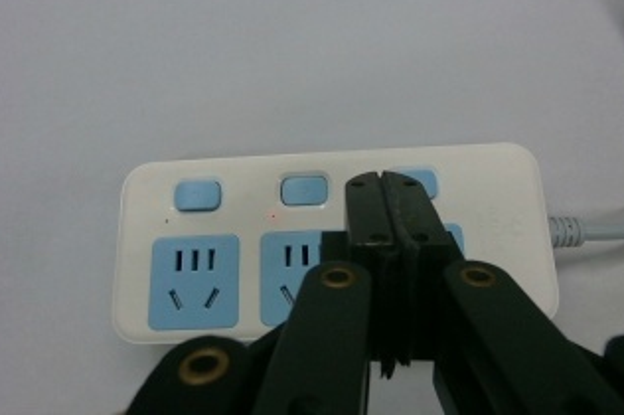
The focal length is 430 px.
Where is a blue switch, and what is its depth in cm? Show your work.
Location: (303, 190)
Opposite edges: (281, 190), (326, 190)
Size in the image = 326 − 281 = 45 px
Physical size ≈ 1.8 cm
Distance from the camera = focal length × physical size ÷ size in the image = 430 × 1.8 ÷ 45 = 17.2 cm
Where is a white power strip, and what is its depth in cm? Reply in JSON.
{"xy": [224, 220], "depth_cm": 17.1}
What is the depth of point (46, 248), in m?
0.204
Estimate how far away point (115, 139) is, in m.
0.228
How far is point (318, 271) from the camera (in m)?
0.075
